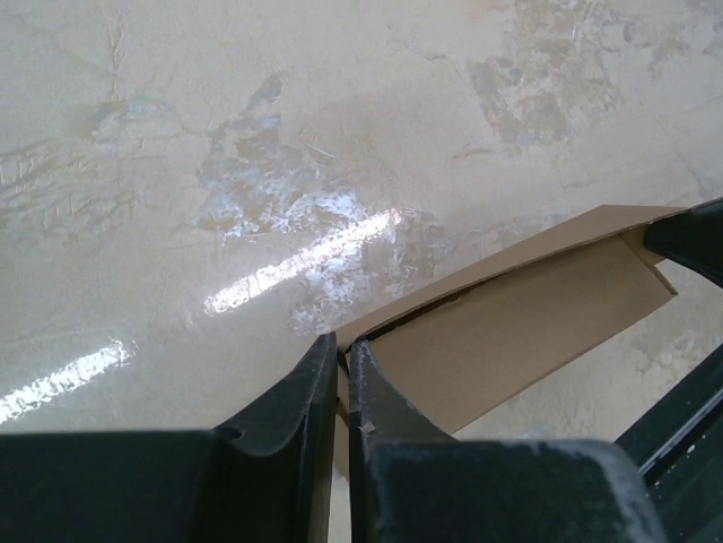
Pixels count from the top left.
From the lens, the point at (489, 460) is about 3.2 centimetres away.
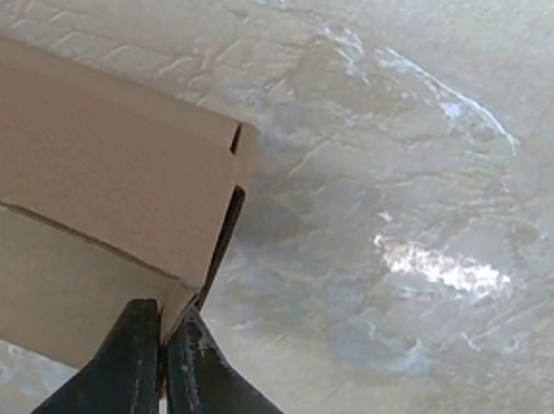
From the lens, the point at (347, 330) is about 25.5 centimetres away.
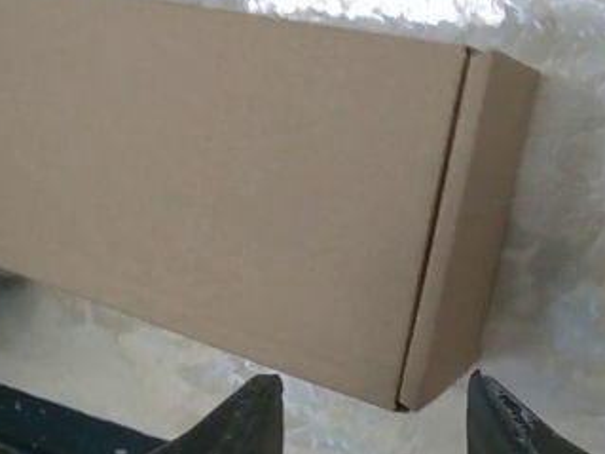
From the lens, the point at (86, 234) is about 23.6 centimetres away.
